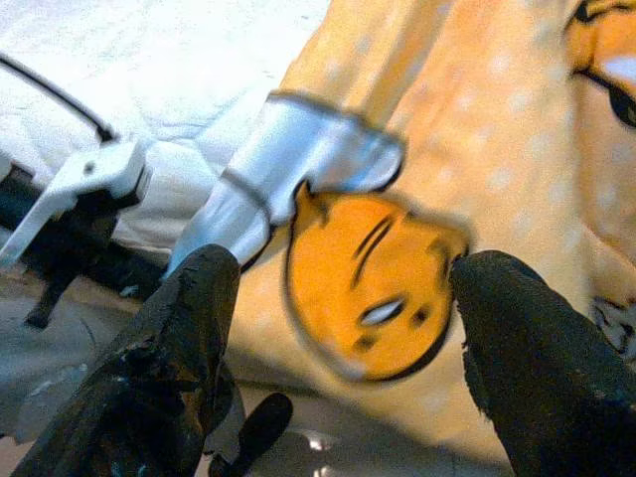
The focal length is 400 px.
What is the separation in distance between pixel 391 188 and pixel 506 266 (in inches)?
6.62

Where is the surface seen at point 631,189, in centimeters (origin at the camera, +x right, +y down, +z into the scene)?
(15.5, -2.2, 19.7)

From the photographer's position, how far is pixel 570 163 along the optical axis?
213 millimetres

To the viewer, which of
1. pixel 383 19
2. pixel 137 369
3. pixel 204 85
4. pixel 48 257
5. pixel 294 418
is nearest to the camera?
pixel 137 369

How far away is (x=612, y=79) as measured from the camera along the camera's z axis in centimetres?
20.9

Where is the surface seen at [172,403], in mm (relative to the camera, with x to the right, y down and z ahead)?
(-22, 26, 62)

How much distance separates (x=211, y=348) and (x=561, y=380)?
60 mm

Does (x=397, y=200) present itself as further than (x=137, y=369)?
Yes

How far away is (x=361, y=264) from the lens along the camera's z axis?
239 millimetres

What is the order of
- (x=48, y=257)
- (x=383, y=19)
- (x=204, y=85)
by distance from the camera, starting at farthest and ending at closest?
(x=204, y=85)
(x=383, y=19)
(x=48, y=257)

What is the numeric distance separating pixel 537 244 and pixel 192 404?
20.4 cm

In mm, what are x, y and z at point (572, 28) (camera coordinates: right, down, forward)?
(145, -117, 226)

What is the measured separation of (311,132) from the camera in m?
0.264

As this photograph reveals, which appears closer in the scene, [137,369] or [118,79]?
[137,369]

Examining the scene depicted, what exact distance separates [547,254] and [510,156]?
0.057m

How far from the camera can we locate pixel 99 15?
42.9 cm

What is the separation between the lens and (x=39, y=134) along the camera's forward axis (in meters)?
0.351

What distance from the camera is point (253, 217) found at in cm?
26.7

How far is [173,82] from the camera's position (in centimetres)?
34.1

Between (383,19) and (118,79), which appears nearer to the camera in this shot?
(383,19)

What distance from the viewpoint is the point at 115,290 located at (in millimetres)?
254

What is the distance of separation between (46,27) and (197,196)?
29.4cm

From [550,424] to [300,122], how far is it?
23.1 centimetres
